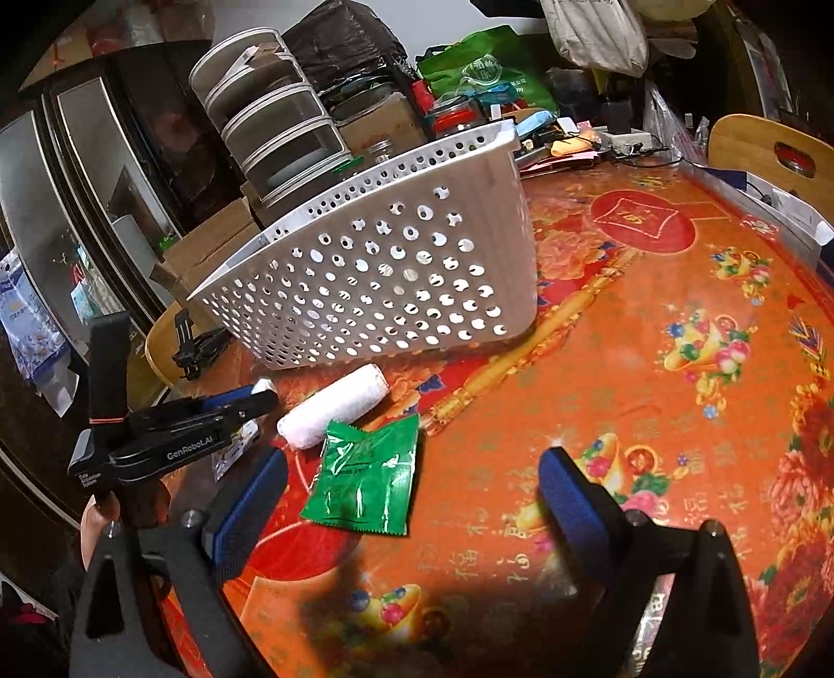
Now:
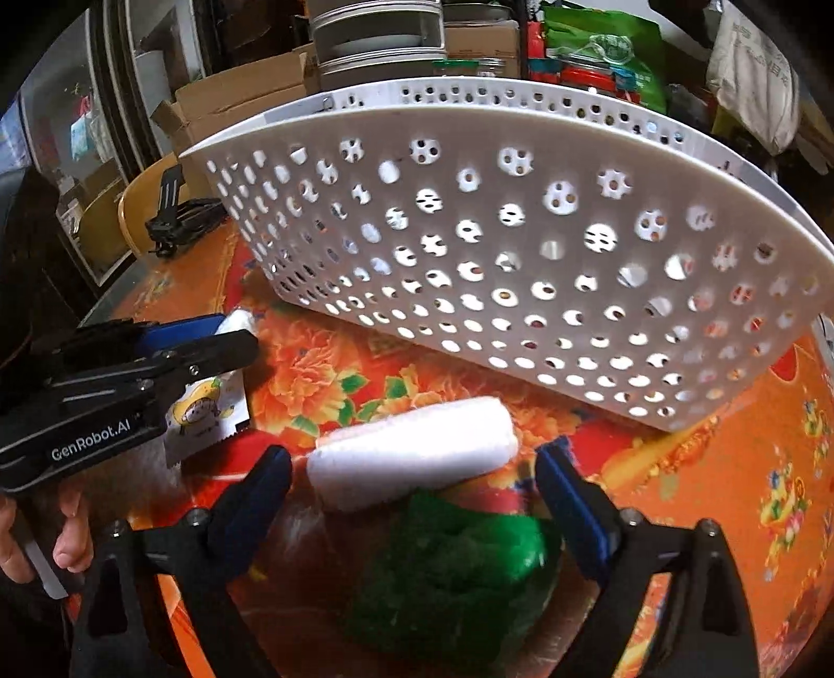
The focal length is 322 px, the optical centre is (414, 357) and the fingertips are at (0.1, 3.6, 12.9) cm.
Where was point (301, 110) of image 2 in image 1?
[249, 251]
